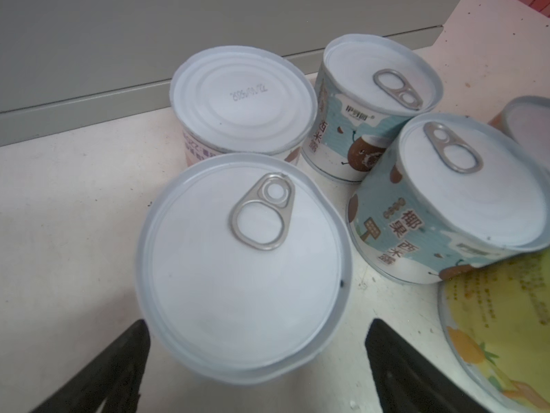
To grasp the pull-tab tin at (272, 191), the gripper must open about 2 cm.
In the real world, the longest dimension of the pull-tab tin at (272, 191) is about 3 cm.
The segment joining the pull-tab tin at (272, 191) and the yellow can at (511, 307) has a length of 12 cm.
